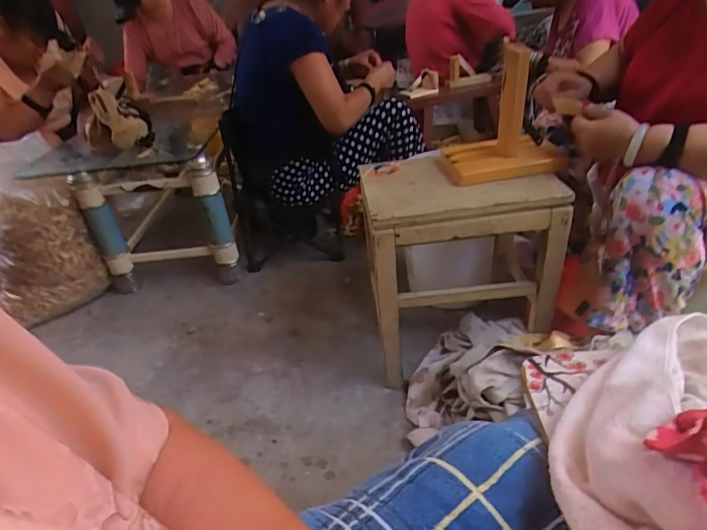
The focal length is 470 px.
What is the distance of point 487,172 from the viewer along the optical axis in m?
0.946

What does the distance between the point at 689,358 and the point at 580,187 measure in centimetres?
89.2

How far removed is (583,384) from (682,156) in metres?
0.575

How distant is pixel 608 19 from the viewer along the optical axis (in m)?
1.897

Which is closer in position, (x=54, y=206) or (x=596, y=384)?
(x=596, y=384)

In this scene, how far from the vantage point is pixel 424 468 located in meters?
0.405

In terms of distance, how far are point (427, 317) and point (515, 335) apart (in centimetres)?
29.1

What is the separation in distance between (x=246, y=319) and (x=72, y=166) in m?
0.646

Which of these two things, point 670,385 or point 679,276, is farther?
point 679,276

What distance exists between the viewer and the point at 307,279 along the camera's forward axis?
1.567 metres

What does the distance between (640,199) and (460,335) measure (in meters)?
0.504

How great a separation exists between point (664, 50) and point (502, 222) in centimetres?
52.4

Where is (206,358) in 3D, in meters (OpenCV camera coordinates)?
(-0.414, 0.264, 1.338)

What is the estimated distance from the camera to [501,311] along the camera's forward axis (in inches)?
47.60

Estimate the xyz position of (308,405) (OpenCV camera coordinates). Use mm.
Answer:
(-104, 326, 1098)

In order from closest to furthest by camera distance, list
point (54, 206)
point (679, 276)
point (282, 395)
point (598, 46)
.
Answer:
point (679, 276) < point (282, 395) < point (54, 206) < point (598, 46)

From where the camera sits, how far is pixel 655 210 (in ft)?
2.676

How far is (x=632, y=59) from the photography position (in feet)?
3.613

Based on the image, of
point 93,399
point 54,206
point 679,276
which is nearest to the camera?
point 93,399

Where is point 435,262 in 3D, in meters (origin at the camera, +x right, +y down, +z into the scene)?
(0.228, -0.007, 1.310)

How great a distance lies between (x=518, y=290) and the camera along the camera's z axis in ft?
3.159

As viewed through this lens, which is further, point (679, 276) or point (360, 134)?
point (360, 134)

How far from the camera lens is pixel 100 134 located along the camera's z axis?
1.302 metres
